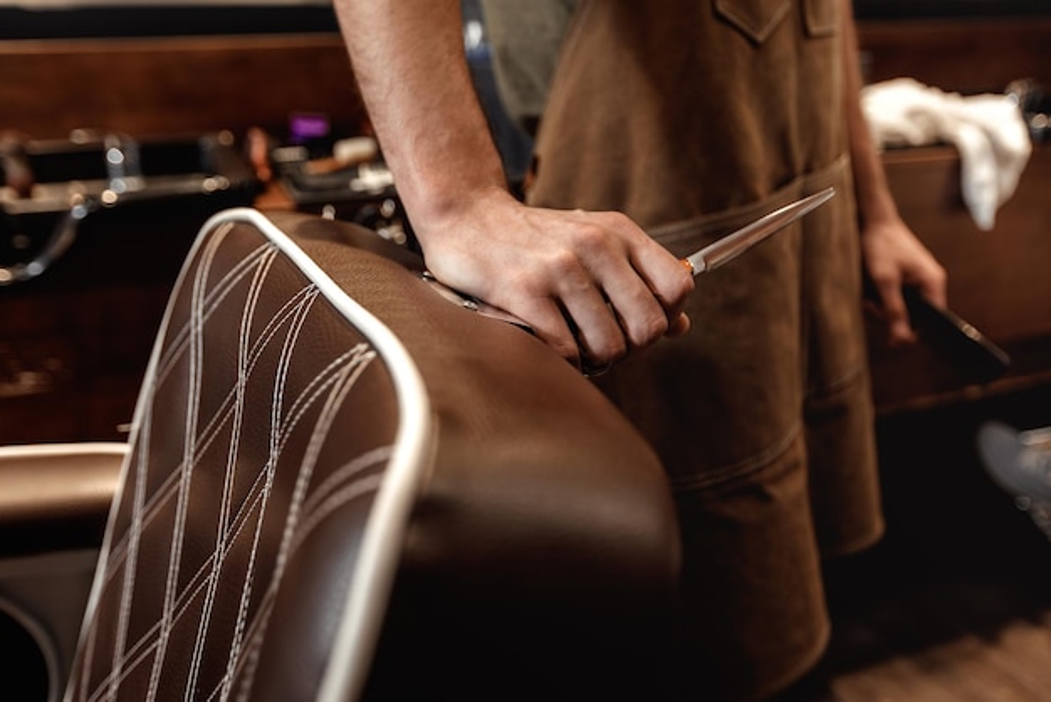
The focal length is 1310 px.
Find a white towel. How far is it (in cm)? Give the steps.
Position in the image: (957, 126)
Edges: (867, 86), (1019, 173)
Span in pixels = √((1019 - 867)² + (173 - 86)²) = 175 px
Physical span ≈ 21.0 cm
Depth = focal length × physical span / span in pixels = 1310 × 21.0 / 175 = 157.2 cm
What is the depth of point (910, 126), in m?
1.571
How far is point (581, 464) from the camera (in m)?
0.627
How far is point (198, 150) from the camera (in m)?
1.495
